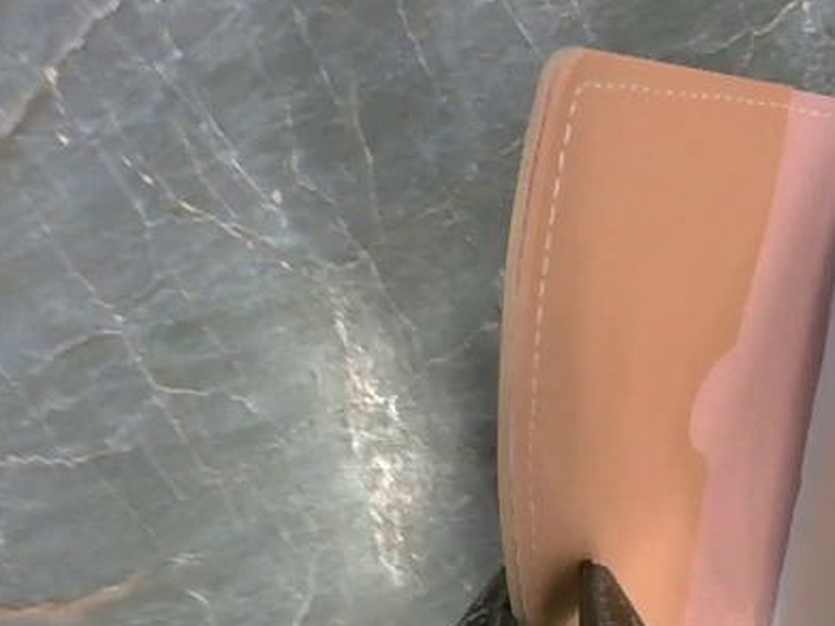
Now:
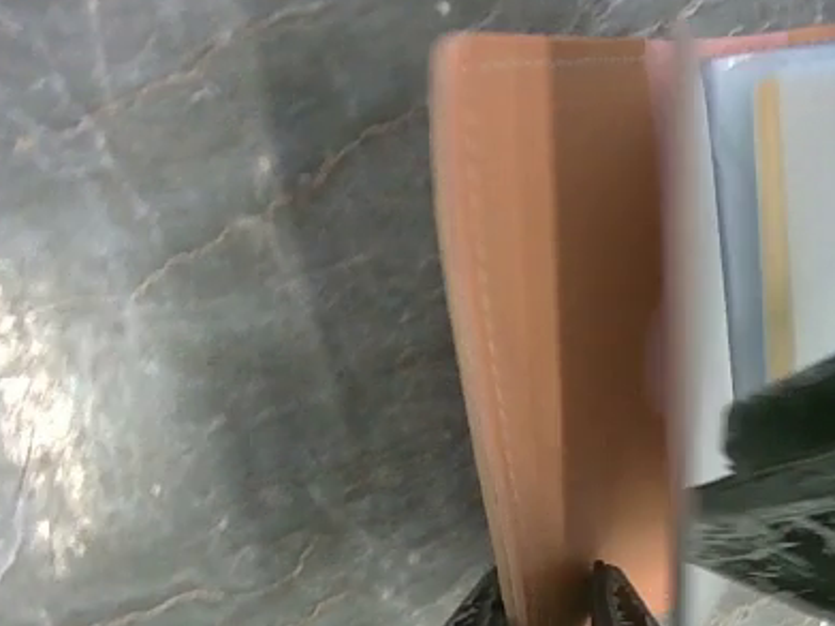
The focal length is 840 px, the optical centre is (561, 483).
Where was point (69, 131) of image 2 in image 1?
[350, 263]
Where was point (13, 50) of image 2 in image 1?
[311, 204]
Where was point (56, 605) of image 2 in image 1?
out of view
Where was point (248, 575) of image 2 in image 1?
out of view
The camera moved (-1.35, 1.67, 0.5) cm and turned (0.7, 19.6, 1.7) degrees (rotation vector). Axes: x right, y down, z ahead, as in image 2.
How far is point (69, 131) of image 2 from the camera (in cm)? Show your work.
In image 1: (350, 263)
Lens distortion: small
Without the rotation = (350, 263) rotated by (-0.7, -19.6, -1.7) degrees = (-6, 250)
Disparity in y = 250 - 131 = 119 px
Pixels from centre = 250 - 483 = -233 px
Depth = (focal length * move down - pixels from centre * move ahead) / disparity = (840 * 1.67 - (-233) * 0.5) / 119 = (1402.8 - (-116.5)) / 119 = 1519.3 / 119 = 12.8 cm
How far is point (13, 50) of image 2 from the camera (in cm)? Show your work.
In image 1: (311, 204)
Lens distortion: small
Without the rotation = (311, 204) rotated by (-0.7, -19.6, -1.7) degrees = (-62, 178)
Disparity in y = 178 - 50 = 128 px
Pixels from centre = 178 - 483 = -305 px
Depth = (focal length * move down - pixels from centre * move ahead) / disparity = (840 * 1.67 - (-305) * 0.5) / 128 = (1402.8 - (-152.5)) / 128 = 1555.3 / 128 = 12.2 cm
